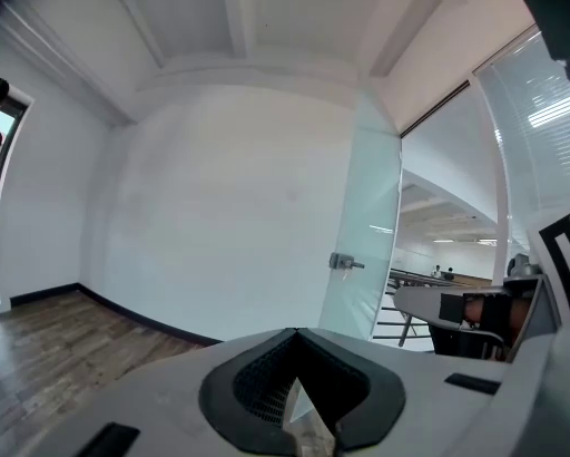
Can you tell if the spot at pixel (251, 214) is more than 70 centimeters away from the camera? Yes
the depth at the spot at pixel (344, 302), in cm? 81 centimeters
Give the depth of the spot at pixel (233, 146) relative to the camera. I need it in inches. 55 inches
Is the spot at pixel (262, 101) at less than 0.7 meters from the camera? No
